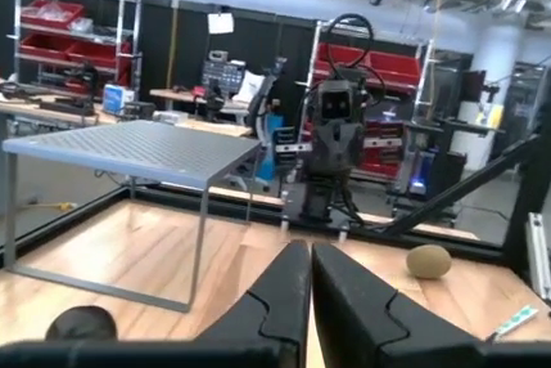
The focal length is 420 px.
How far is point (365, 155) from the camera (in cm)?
65.1
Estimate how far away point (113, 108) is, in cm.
234.2
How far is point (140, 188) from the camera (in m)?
0.80
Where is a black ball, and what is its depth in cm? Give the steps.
Location: (85, 322)
Opposite edges: (53, 322), (114, 322)
Span in the image = 114 - 53 = 61 px
Physical span ~ 4.7 cm
Depth = focal length * physical span / span in the image = 420 * 4.7 / 61 = 32.4 cm
